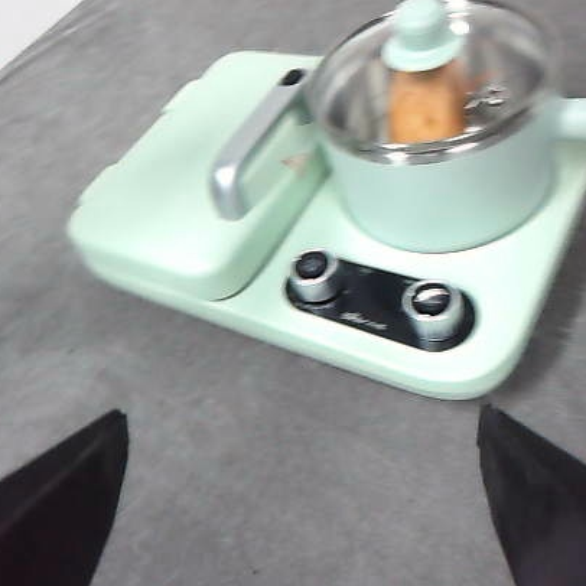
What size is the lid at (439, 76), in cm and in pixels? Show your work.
True size: about 15.1 cm
Edge pixels: (333, 139), (534, 21)
Apparent size = sqrt((534 - 333)^2 + (139 - 21)^2) = 233 px
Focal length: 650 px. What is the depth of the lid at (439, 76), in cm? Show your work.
Distance from the camera = focal length * true size / apparent size = 650 * 15.1 / 233 = 42.1 cm
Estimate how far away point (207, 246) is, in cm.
45.4
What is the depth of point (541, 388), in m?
0.41
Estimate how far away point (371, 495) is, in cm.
39.9
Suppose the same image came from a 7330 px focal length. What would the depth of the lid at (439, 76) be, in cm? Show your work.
Distance from the camera = focal length * true size / apparent size = 7330 * 15.1 / 233 = 475.0 cm
